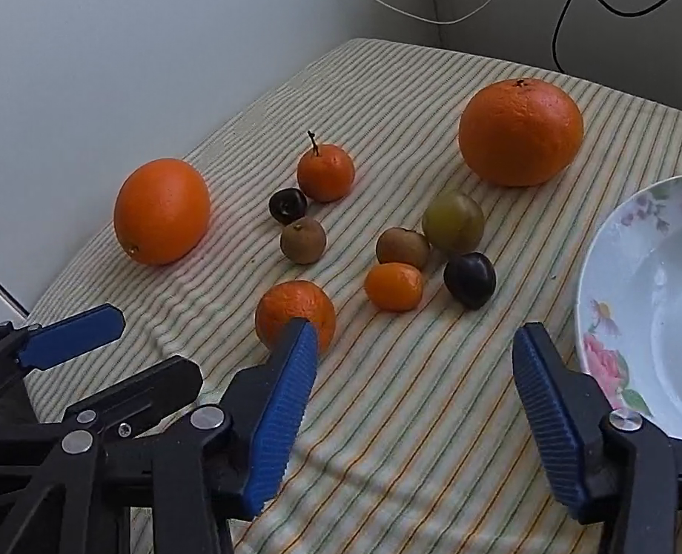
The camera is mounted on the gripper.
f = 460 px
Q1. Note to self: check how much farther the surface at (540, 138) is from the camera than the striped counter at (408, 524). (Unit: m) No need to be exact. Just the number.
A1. 0.06

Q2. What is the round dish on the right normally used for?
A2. It is normally used for serving or holding food.

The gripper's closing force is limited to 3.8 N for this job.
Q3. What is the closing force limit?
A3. The closing force limit is 3.8 N.

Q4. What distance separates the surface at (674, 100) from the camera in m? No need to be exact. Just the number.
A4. 0.39

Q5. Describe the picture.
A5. Gripper fingers with blue pads reach over a striped cloth scattered with orange, brown, green and dark round fruits, with a flowered white plate at the right.

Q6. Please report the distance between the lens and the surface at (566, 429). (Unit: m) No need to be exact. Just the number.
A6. 0.07

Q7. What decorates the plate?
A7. The plate has a floral pattern with pink and other pale flowers and green leaves.

